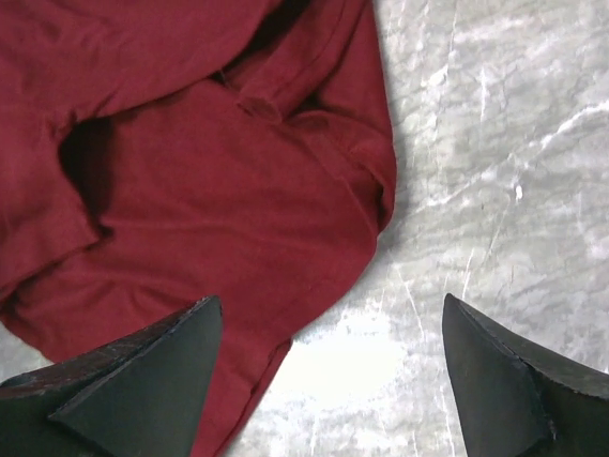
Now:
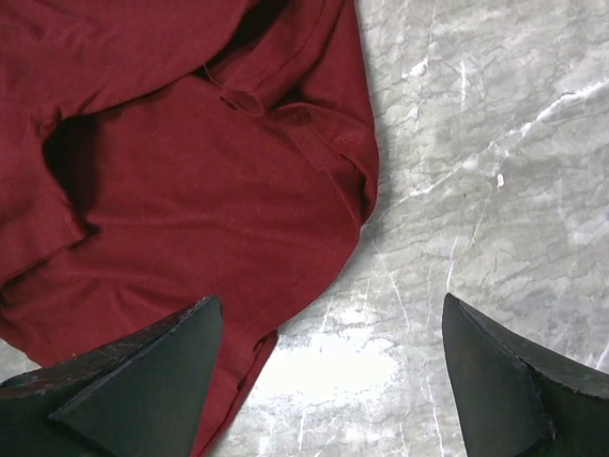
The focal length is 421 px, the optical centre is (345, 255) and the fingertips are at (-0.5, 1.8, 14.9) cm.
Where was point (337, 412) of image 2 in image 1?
[350, 419]
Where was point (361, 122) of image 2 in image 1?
[379, 131]
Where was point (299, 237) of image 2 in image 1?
[314, 244]
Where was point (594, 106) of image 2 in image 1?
out of view
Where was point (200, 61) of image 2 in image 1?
[215, 66]
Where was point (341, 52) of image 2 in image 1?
[360, 60]
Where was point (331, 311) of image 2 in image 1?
[345, 319]
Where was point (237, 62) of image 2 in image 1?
[254, 68]
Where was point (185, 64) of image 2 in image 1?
[201, 69]
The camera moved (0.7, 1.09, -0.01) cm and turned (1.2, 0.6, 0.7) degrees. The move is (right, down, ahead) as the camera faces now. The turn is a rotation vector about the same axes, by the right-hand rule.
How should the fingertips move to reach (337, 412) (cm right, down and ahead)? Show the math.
Same point in image 1: (350, 419)
Lens distortion: small
Without the rotation = (350, 419) rotated by (-1.2, -0.6, -0.7) degrees = (348, 429)
Disparity in y = 429 - 412 = 17 px
Pixels from centre = 429 - 255 = 174 px
Depth = (focal length * move down - pixels from centre * move ahead) / disparity = (421 * 1.09 - 174 * (-0.01)) / 17 = (458.89 - (-1.74)) / 17 = 460.63 / 17 = 27.1 cm
Right of the camera = (x - centre x) * depth / focal length = (337 - 345) * 27.1 / 421 = -0.5 cm
Down from the camera = (y - centre y) * depth / focal length = (412 - 255) * 27.1 / 421 = 10.1 cm
Offset = (right, down, depth) - fingertips = (-0.5, 10.1, 27.1) - (-0.5, 1.8, 14.9) = (0.0, 8.3, 12.2) cm
If I closed now, would that point be between the fingertips? no
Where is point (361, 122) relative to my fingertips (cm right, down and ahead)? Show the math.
Same point in image 1: (379, 131)
Lens distortion: small
Without the rotation = (379, 131) rotated by (-1.2, -0.6, -0.7) degrees = (373, 140)
Disparity in y = 140 - 122 = 18 px
Pixels from centre = 140 - 255 = -115 px
Depth = (focal length * move down - pixels from centre * move ahead) / disparity = (421 * 1.09 - (-115) * (-0.01)) / 18 = (458.89 - 1.15) / 18 = 457.74 / 18 = 25.4 cm
Right of the camera = (x - centre x) * depth / focal length = (361 - 345) * 25.4 / 421 = 1.0 cm
Down from the camera = (y - centre y) * depth / focal length = (122 - 255) * 25.4 / 421 = -8.0 cm
Offset = (right, down, depth) - fingertips = (1.0, -8.0, 25.4) - (-0.5, 1.8, 14.9) = (1.5, -9.8, 10.5) cm
If I closed now, would that point be between the fingertips? no
